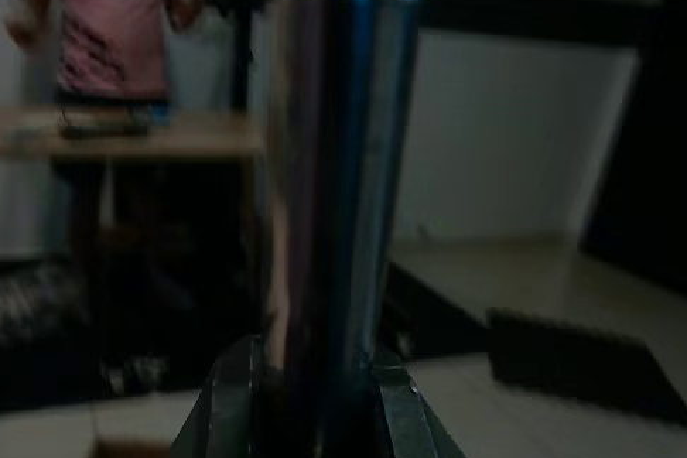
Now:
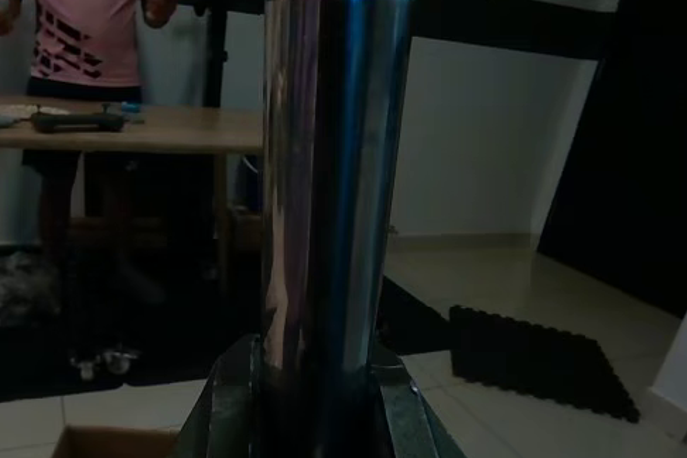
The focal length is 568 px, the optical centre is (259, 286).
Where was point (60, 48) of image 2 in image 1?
[85, 56]
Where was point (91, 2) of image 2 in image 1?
[115, 8]
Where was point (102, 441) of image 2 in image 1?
[132, 453]
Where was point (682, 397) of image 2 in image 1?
out of view
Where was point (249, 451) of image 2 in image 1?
on the gripper
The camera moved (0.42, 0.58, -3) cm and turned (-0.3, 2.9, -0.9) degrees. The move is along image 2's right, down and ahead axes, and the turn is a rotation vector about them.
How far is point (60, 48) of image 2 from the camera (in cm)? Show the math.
In image 1: (85, 56)
Lens distortion: small
Corrected for the turn = (85, 56) rotated by (0.3, -2.9, 0.9) degrees = (56, 46)
Parallax in x = 56 − 60 = -4 px, too small to triangulate
Depth ≈ 149.6 cm
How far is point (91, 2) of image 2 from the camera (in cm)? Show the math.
In image 1: (115, 8)
Lens distortion: small
Corrected for the turn = (115, 8) rotated by (0.3, -2.9, 0.9) degrees = (88, -2)
Parallax in y = -2 − 2 = -4 px, too small to triangulate
Depth ≈ 145.0 cm
